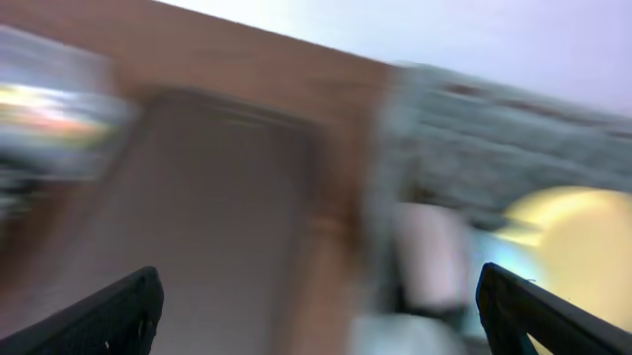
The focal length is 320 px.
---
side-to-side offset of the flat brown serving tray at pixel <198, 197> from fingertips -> Left 15.7 cm
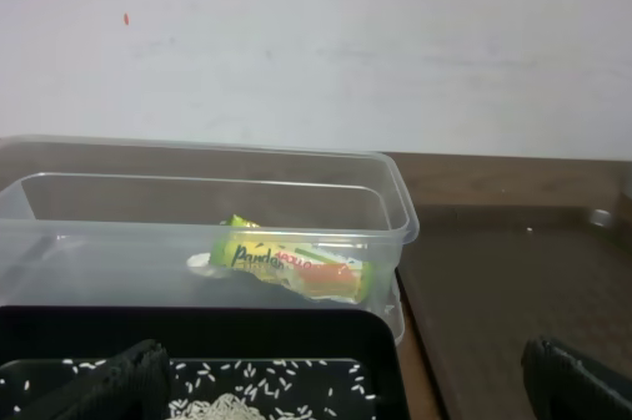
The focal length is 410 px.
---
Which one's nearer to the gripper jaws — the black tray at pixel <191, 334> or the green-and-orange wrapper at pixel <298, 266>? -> The green-and-orange wrapper
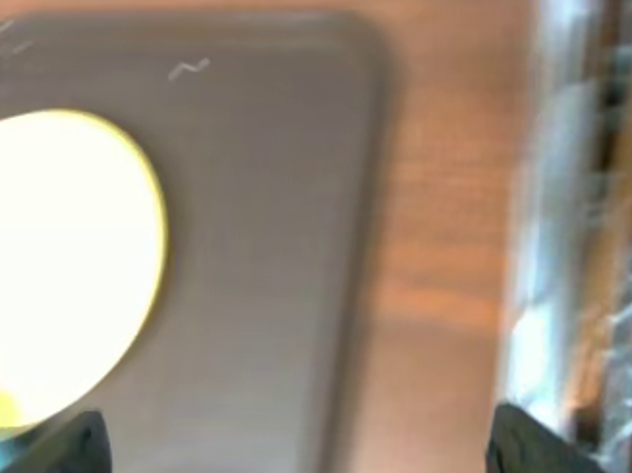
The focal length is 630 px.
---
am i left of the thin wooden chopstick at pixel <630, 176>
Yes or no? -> Yes
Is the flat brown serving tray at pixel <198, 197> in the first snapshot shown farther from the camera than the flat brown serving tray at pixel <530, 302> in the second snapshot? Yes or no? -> Yes
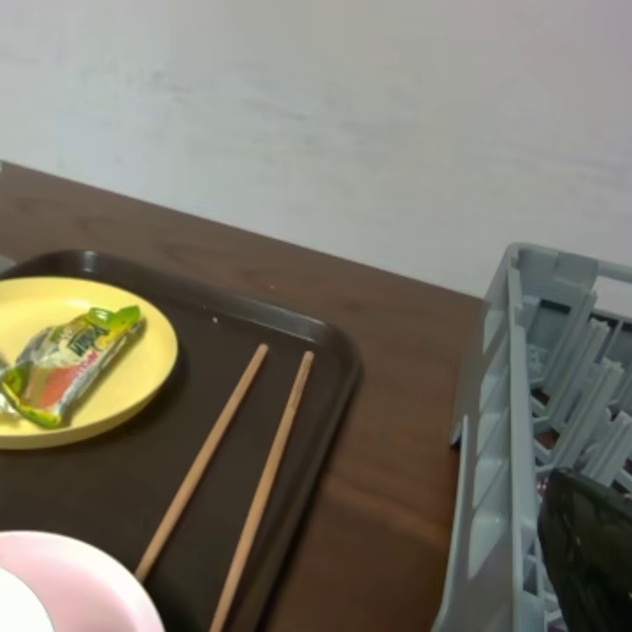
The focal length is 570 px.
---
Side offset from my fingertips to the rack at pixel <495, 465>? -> Right 11.1 cm
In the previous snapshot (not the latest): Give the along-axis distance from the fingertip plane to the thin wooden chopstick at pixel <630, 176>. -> 21.0 cm
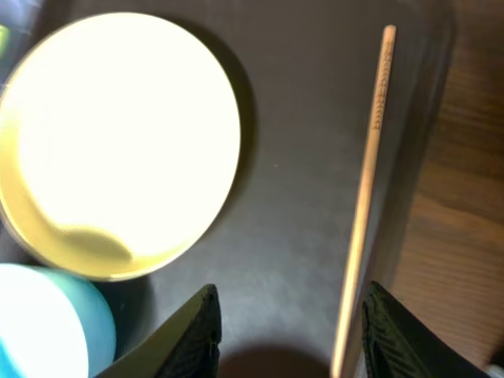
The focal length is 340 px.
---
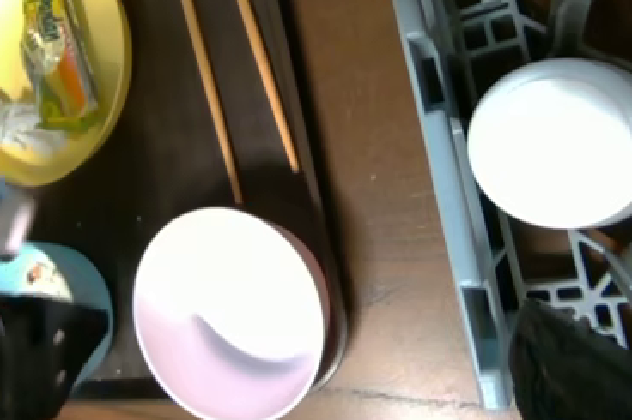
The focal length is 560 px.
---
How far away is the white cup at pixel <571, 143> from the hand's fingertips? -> 15.2 cm
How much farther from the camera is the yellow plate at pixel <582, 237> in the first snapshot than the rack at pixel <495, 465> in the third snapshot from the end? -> 12.6 cm
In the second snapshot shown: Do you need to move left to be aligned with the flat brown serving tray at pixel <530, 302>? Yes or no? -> No
